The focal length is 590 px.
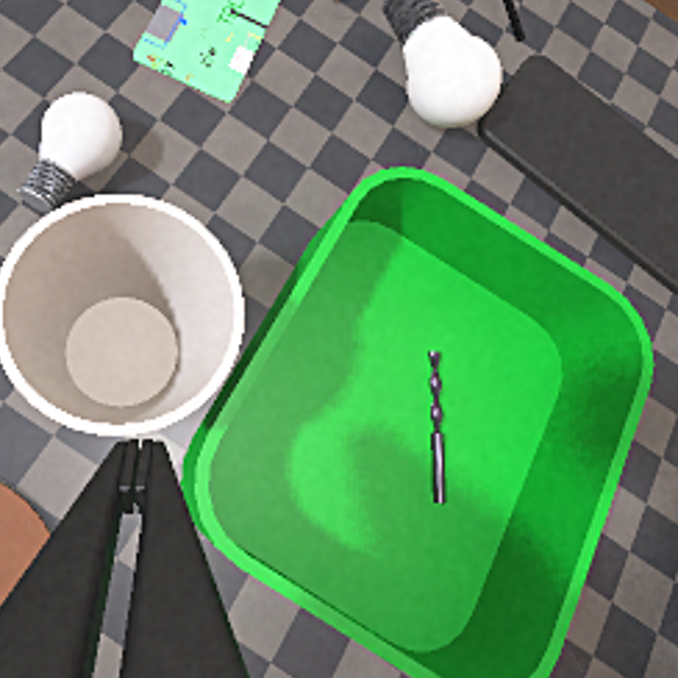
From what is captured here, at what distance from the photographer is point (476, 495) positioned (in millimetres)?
283

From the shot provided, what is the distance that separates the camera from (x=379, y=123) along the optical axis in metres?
0.308

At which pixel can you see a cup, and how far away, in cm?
(118, 315), 23.9 cm

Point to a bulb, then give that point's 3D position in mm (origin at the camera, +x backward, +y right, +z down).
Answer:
(70,148), at (-220, -112, -79)

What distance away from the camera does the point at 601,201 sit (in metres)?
0.335

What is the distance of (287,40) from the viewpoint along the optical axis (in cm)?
29.8

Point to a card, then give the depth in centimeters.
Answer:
(212, 20), 28.4 centimeters

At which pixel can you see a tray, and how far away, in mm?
[368,432], 271 mm
